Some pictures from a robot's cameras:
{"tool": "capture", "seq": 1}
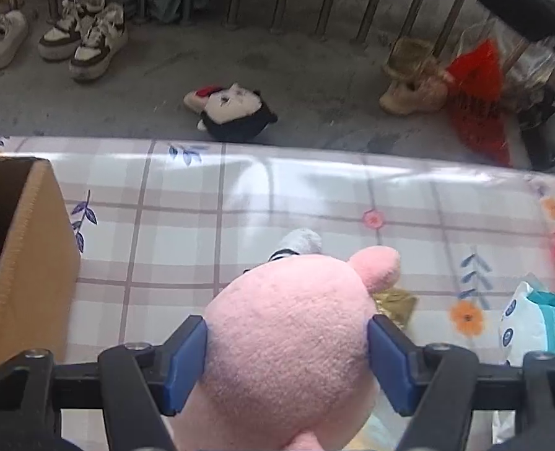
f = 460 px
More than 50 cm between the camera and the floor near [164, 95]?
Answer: yes
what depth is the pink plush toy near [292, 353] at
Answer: 12.0 cm
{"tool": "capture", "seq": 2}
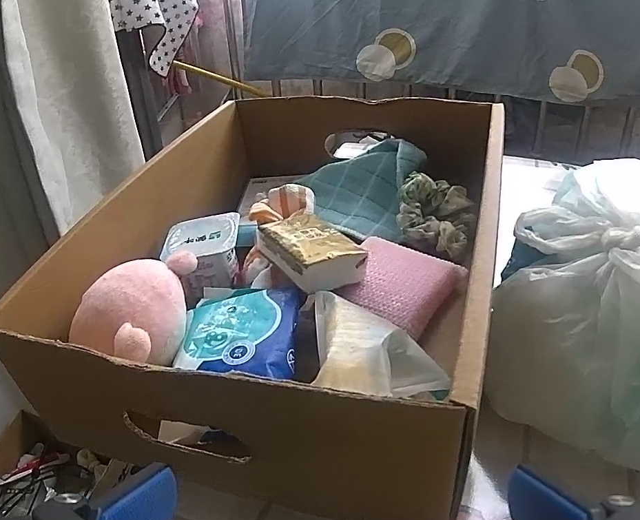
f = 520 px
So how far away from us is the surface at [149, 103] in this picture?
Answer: 115.3 cm
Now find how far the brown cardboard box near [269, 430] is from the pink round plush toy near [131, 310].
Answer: 13.2 cm
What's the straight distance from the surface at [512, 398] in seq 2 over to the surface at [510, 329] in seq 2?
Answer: 4.5 cm
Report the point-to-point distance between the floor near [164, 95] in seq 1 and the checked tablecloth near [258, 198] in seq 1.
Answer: 83.6 cm
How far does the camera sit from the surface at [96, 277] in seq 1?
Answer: 35.8 cm
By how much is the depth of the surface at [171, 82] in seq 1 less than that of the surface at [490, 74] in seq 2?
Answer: 25.1 cm
